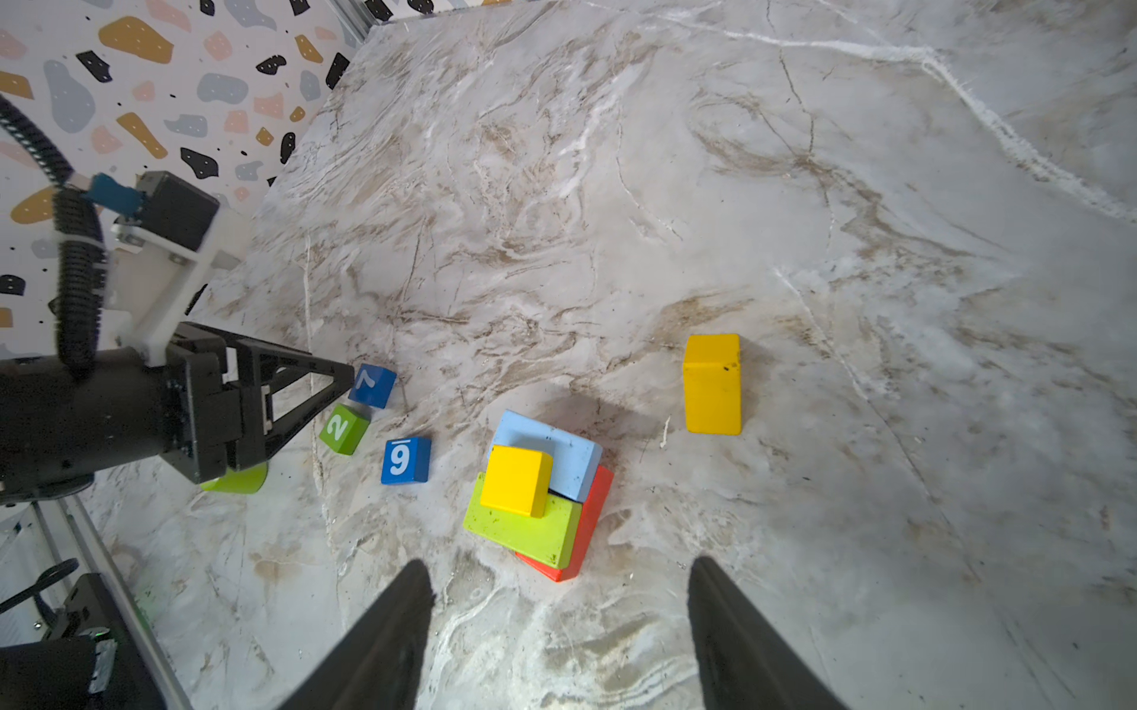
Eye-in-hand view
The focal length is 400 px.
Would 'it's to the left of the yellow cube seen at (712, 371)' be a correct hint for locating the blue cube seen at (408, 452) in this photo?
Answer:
yes
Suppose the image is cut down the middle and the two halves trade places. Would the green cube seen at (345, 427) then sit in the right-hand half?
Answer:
yes
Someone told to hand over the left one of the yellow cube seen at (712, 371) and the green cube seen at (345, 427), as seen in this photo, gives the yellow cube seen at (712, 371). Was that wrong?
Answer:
yes
